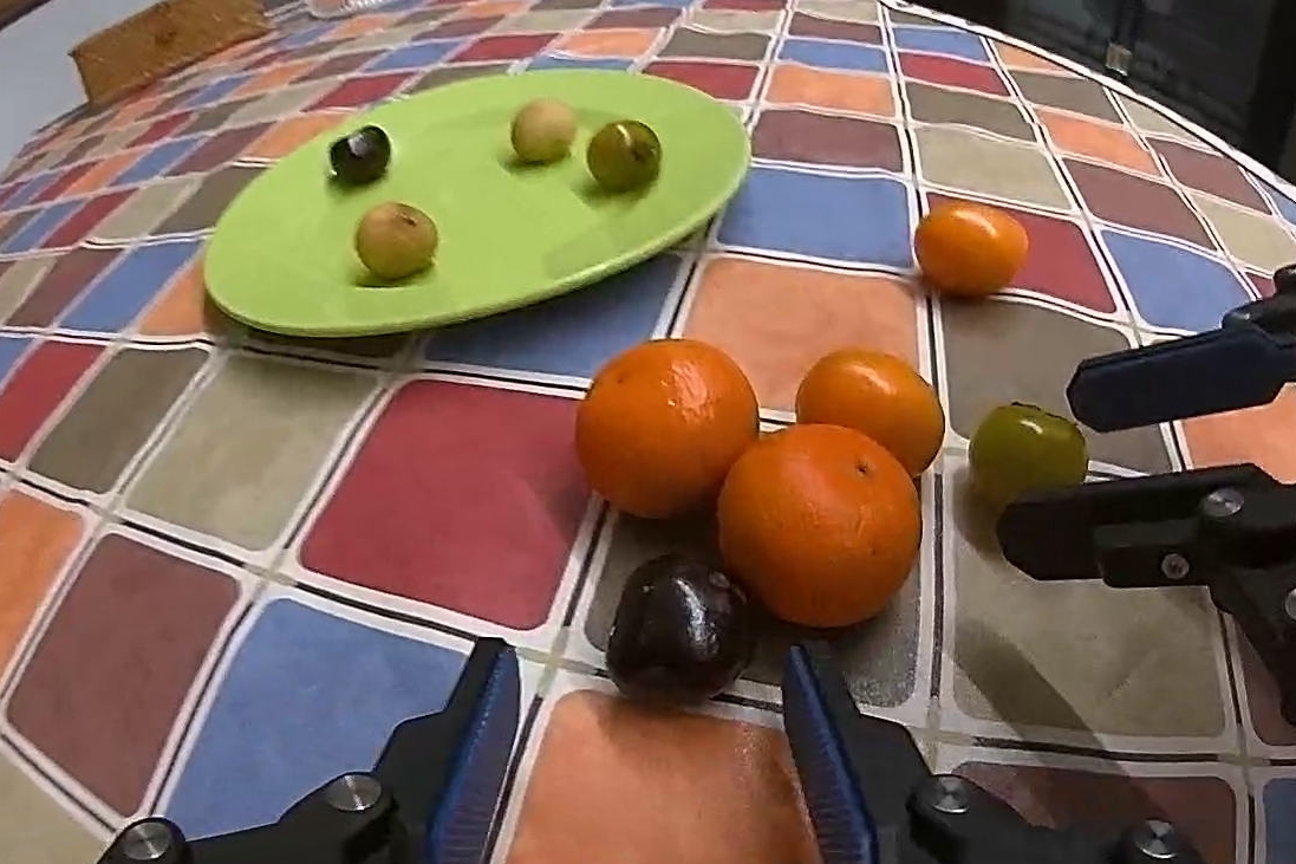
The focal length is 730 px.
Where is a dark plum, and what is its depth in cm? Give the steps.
Position in the image: (681, 630)
Opposite edges: (676, 699), (688, 553)
Size in pixels = sqrt((688 - 676)^2 + (699 - 553)^2) = 146 px
Real size: about 2.7 cm
Depth = focal length * real size / size in pixels = 730 * 2.7 / 146 = 13.5 cm
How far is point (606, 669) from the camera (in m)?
0.141
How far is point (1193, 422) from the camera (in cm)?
17.4
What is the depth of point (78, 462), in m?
0.195
